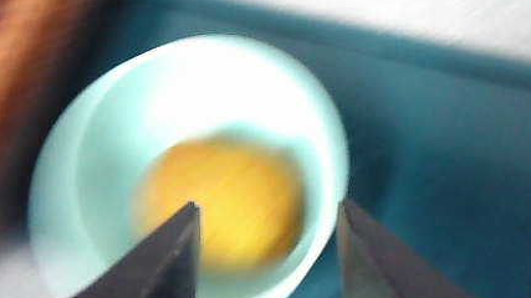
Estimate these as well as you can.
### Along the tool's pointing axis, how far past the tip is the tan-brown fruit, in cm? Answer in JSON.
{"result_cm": 9.2}

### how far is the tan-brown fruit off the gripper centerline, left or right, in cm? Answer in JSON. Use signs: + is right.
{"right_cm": -1.9}

